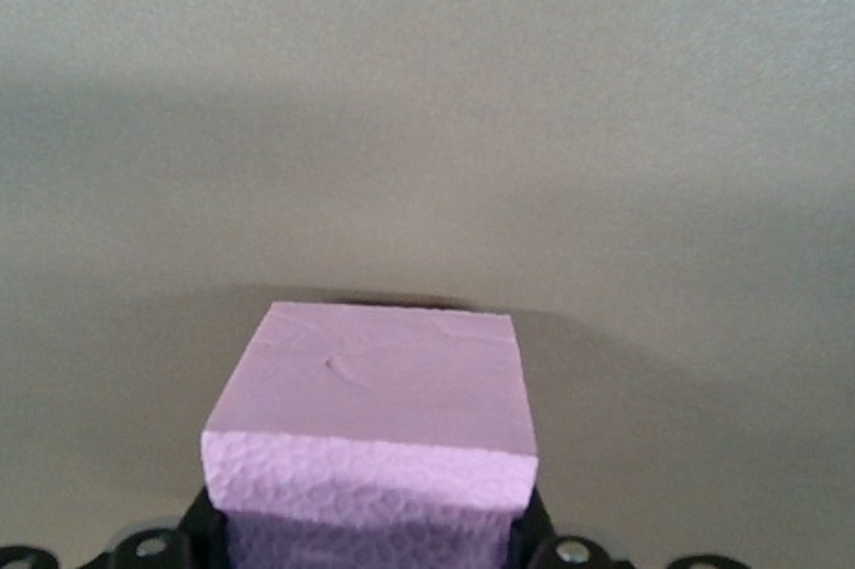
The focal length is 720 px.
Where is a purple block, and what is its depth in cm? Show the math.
Pixel: (371, 452)
Opposite edges: (209, 487), (531, 487)
Size in the image = 531 − 209 = 322 px
Real size ≈ 5.7 cm
Depth = focal length × real size ÷ size in the image = 720 × 5.7 ÷ 322 = 12.7 cm
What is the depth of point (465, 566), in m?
0.129
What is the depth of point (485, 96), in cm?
18.5
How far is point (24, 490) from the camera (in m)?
0.224
